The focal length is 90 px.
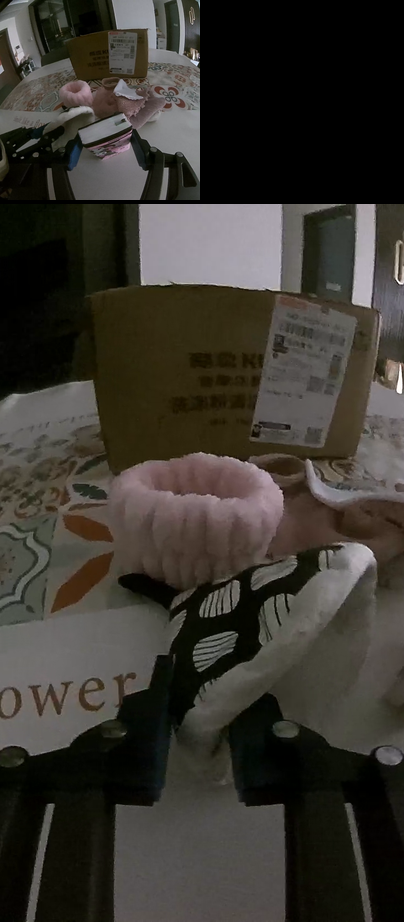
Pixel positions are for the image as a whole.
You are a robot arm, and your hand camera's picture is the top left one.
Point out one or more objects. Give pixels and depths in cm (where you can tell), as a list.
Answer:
- pink tissue pack [105,138]: 8.4 cm
- white cloth [125,91]
- pink ribbed fluffy band [75,94]
- cardboard box [96,61]: 26.3 cm
- beige hair tie [110,81]

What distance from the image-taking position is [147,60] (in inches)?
8.93

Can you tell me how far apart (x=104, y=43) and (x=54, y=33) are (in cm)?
185.3

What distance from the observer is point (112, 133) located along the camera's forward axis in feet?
0.282

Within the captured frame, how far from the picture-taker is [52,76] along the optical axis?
18.70 inches

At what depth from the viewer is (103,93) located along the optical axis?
22.6 centimetres

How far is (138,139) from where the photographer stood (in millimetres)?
84

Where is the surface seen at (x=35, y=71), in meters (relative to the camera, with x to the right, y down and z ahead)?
(-0.680, -0.306, 0.790)

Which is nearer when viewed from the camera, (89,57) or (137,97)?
(137,97)

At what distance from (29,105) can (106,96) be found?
0.321m

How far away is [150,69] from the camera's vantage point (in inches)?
12.24

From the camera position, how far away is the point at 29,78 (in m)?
0.643

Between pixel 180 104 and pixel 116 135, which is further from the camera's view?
pixel 180 104

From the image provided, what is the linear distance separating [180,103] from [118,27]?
4.628 ft

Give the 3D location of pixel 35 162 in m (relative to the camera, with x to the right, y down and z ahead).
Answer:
(-0.056, 0.050, 0.053)

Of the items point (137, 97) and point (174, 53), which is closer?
point (137, 97)

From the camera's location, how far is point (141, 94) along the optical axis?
6.61 inches

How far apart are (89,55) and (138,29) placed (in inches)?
6.06
